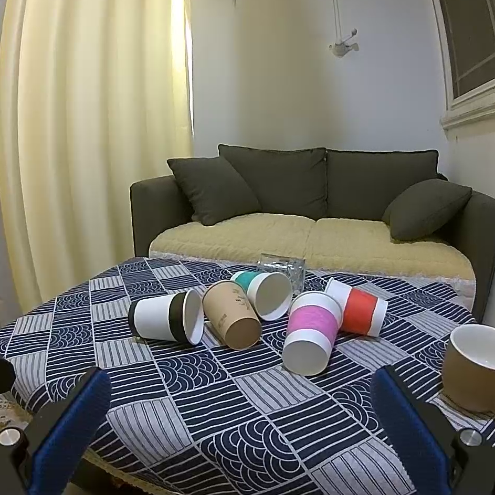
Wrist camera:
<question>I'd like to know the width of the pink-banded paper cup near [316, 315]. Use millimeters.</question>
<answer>57</answer>
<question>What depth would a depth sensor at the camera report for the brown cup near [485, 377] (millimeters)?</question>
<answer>234</answer>
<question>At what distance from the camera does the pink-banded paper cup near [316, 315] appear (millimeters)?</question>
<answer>372</answer>
